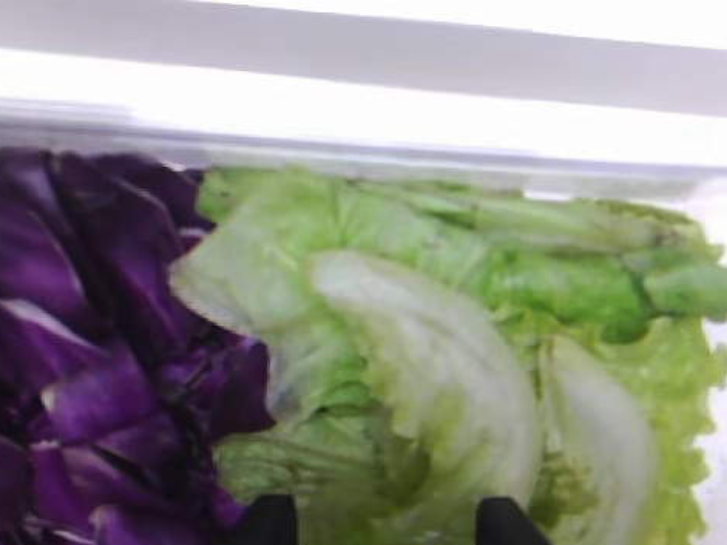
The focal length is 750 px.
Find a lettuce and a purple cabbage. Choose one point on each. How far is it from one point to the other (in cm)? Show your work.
Lettuce: pixel (460, 417), depth ≈ 12.1 cm
Purple cabbage: pixel (39, 417), depth ≈ 14.3 cm
Gap across the image ≈ 7.8 cm
Depth gap = 14.3 − 12.1 = 2.2 cm
Total distance = √(gap across the image² + depth gap²) = √(7.8² + 2.2²) = 8.1 cm
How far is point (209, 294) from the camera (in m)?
0.130
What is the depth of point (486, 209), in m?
0.124
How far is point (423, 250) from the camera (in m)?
0.122
